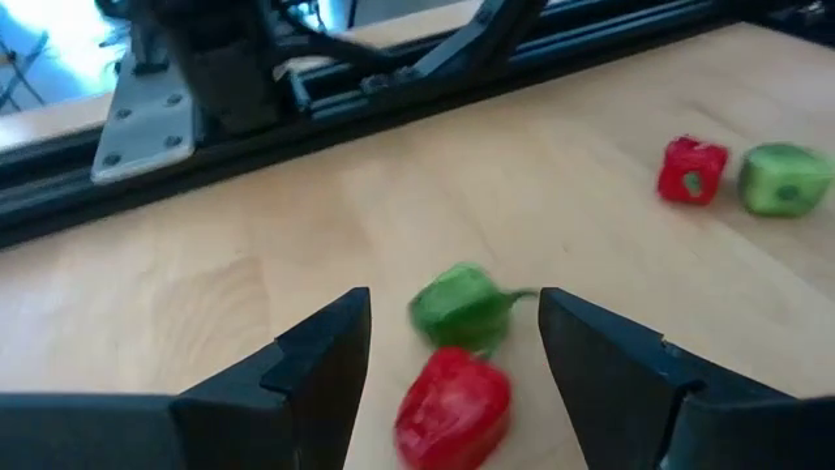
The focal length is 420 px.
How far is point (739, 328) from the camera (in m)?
0.134
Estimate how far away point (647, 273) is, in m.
0.152
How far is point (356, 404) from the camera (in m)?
0.090
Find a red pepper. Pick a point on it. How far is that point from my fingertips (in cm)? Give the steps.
Where the fingertips would meet: pixel (460, 314), depth ≈ 11.0 cm
Red pepper: pixel (694, 157), depth ≈ 17.3 cm
Ahead = object depth - fingertip depth = 17.3 - 11.0 = 6.3 cm
Right of the fingertips ≈ 10.3 cm
Down from the fingertips ≈ -5.3 cm
Distance = sqrt(ahead^2 + right^2 + down^2) = sqrt(6.3^2 + 10.3^2 + (-5.3)^2) = 13.2 cm
